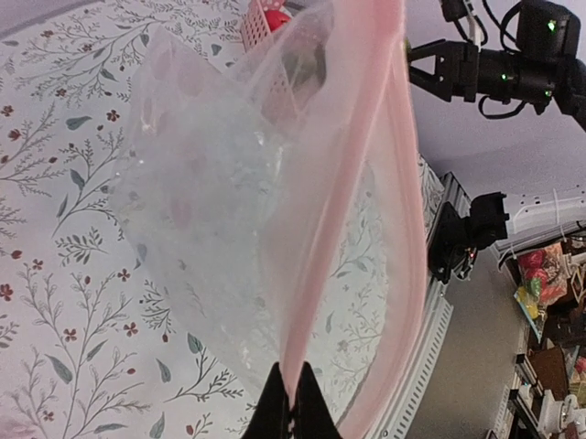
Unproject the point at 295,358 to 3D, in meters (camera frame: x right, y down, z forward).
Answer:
(0.001, 0.040, 0.082)

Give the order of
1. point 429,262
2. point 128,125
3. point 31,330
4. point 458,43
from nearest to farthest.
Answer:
point 31,330, point 458,43, point 128,125, point 429,262

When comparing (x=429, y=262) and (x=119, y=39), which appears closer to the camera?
(x=119, y=39)

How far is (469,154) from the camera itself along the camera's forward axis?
2.189 feet

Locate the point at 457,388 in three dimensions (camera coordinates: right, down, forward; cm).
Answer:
(31.7, 32.8, 47.2)

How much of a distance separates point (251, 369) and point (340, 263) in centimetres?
19.6

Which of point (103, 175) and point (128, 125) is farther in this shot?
point (128, 125)

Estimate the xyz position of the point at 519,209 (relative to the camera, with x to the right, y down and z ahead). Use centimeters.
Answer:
(39.9, -1.0, 44.3)

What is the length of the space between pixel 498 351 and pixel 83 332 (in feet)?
2.674

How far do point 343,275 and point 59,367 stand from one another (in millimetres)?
364

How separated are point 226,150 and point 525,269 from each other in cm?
86.6

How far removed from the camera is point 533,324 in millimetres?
704

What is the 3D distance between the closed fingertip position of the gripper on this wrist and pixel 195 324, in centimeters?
23.3

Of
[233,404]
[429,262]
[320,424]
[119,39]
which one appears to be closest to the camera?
[320,424]

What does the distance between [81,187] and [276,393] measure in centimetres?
31.3

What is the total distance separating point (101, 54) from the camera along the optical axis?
0.340 m

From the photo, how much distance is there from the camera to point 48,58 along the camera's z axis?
0.968ft

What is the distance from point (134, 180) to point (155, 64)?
7.22 inches

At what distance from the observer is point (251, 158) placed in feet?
1.057

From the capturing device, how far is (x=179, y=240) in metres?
0.306

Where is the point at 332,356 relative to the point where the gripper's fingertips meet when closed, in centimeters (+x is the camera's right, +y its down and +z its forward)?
(5.4, 12.9, 27.7)

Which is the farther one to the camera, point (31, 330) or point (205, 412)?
point (205, 412)

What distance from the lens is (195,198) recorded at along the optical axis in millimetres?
314

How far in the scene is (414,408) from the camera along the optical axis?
405 mm

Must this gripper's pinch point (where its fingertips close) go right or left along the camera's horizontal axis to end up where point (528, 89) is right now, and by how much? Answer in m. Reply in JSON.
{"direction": "right", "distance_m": 0.269}

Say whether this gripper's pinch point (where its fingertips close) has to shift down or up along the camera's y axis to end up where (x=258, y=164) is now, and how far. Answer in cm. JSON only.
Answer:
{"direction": "up", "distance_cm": 10.5}

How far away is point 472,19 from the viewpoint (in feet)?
0.835
